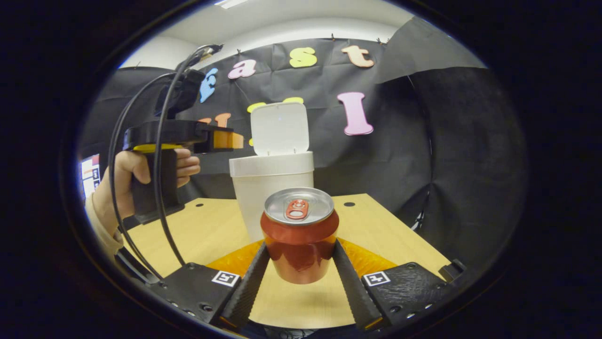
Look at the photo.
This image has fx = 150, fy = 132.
How long would a straight line from the red pop can near <299, 235> to the wooden table near <202, 230> be, in mm?
=> 593
How much distance separates the camera from the spot at <222, 82>, in mm?
=> 828
What distance separates the red pop can near <299, 235> from the camera, in mm?
=> 95
